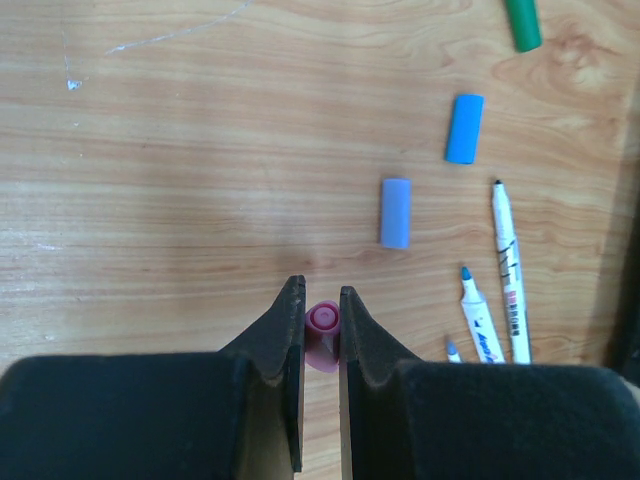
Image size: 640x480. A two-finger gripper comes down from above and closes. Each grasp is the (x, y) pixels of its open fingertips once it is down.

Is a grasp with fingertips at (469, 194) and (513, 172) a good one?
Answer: No

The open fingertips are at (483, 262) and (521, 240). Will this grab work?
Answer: Yes

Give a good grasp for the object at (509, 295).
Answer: [[485, 287], [525, 263]]

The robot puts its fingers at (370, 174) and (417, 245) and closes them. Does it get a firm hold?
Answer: No

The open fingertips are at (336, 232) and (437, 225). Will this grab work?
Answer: Yes

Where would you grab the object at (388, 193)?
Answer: [[388, 155], [393, 265]]

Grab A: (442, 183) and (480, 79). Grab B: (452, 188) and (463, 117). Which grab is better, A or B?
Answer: A

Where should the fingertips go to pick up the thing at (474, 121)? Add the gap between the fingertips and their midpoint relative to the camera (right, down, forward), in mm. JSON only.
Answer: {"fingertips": [[441, 204], [480, 54]], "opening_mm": 72, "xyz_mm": [64, -53, 184]}

